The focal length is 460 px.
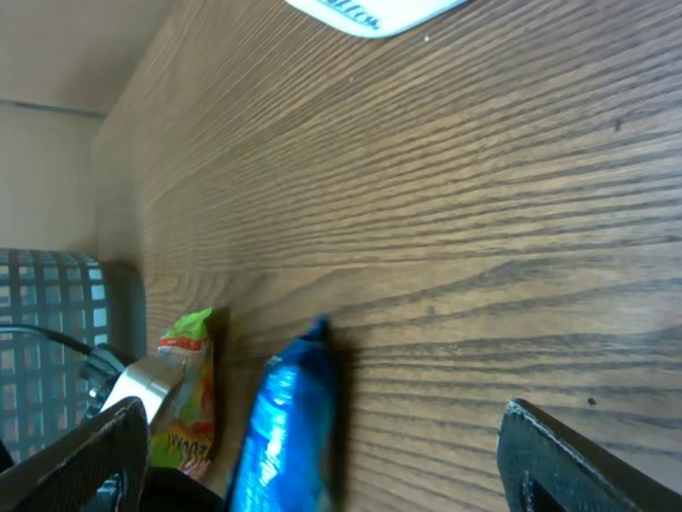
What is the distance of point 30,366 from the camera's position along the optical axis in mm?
467

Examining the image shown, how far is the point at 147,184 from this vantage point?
518 millimetres

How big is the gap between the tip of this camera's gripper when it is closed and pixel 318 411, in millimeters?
128

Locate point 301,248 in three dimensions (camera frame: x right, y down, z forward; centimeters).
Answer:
(-2.3, -0.4, 26.4)

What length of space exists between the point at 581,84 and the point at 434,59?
0.204ft

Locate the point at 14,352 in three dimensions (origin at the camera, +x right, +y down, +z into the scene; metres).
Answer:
(-0.336, 0.099, 0.457)

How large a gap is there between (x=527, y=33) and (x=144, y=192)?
18.86 inches

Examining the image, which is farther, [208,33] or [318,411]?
[208,33]

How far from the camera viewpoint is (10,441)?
459 mm

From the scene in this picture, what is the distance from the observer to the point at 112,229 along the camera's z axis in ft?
2.224

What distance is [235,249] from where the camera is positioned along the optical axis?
337 millimetres

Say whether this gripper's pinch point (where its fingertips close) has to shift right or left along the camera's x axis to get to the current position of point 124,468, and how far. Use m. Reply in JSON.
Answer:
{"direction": "left", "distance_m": 0.036}

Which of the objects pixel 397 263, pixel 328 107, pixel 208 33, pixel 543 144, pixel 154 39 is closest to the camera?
pixel 543 144

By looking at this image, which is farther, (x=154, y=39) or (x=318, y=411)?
(x=154, y=39)

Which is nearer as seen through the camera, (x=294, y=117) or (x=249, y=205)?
(x=294, y=117)

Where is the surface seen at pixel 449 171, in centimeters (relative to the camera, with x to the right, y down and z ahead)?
(4.2, -3.3, 18.0)

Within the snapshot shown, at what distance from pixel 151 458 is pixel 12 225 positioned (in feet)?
2.128

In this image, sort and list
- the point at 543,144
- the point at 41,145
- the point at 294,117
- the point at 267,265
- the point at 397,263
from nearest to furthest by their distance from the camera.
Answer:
the point at 543,144 → the point at 397,263 → the point at 294,117 → the point at 267,265 → the point at 41,145

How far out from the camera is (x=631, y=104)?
0.129 m

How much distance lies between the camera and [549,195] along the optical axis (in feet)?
0.489

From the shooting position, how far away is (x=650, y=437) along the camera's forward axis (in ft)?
0.424

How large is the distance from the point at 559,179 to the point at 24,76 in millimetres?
724

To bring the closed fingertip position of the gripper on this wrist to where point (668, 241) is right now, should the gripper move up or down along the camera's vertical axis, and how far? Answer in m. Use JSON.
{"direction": "up", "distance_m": 0.038}

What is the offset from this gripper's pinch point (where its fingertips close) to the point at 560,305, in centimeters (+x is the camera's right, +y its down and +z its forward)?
(7.3, -1.9, 5.3)

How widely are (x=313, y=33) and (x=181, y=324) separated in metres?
0.224

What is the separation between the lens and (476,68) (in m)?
0.168

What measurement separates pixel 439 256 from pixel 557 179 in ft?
0.177
